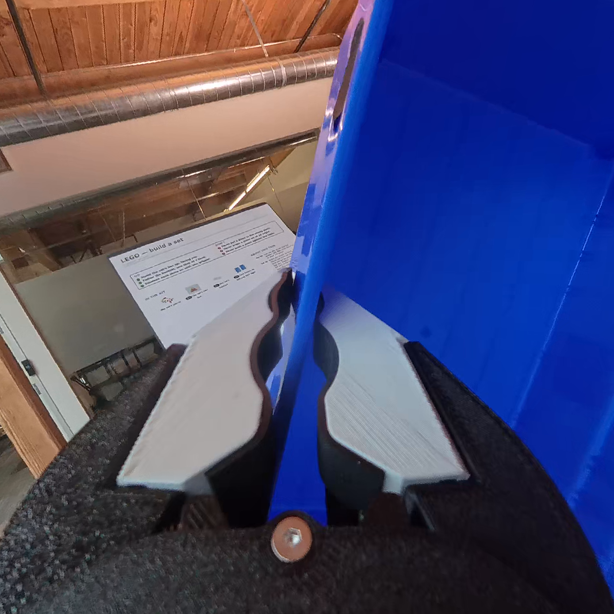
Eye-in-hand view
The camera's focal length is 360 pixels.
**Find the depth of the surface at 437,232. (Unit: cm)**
It's 19.6 centimeters away.

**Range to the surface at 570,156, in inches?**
Approximately 7.9 inches.

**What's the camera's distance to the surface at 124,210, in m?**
It's roughly 3.770 meters from the lens.

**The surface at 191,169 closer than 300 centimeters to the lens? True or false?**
False.

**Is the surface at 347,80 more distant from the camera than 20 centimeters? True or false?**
False.

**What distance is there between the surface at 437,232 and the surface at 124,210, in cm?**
420.4 centimeters or so.

